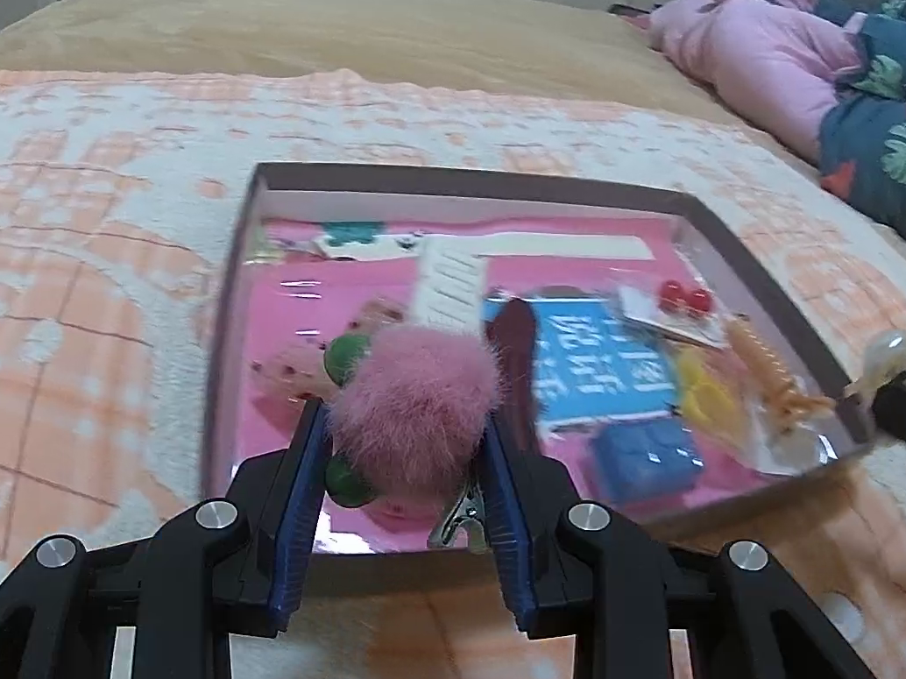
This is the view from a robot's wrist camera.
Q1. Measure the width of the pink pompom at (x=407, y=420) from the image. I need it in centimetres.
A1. 2.6

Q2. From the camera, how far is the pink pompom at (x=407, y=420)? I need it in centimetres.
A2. 9.3

